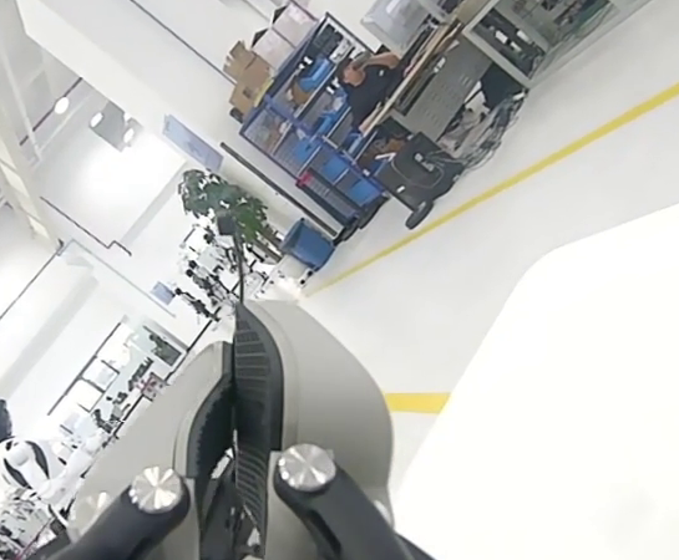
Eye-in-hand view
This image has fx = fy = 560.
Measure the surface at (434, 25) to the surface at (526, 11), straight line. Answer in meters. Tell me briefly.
Around 0.59 m.
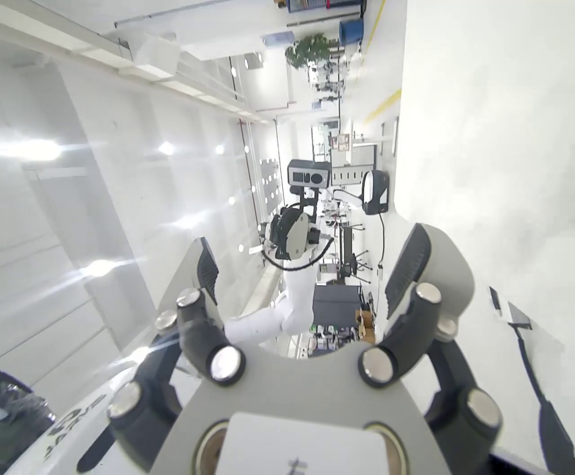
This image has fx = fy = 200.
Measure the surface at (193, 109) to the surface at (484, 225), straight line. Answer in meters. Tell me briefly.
Around 6.88 m.
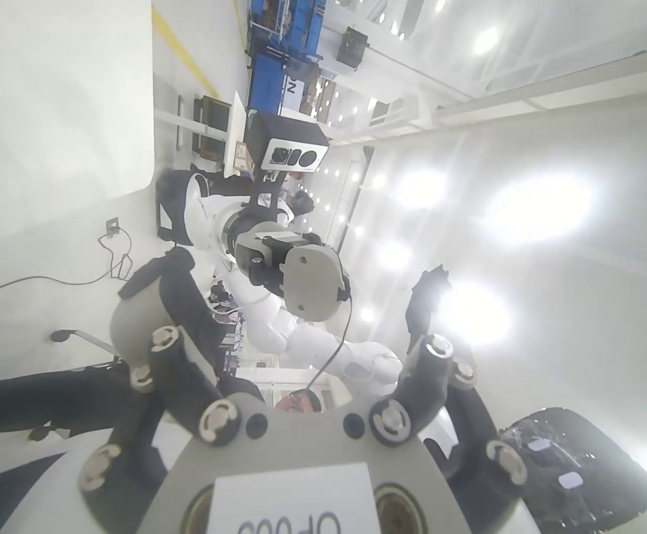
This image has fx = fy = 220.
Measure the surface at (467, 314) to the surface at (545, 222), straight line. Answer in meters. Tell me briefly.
Around 1.02 m.
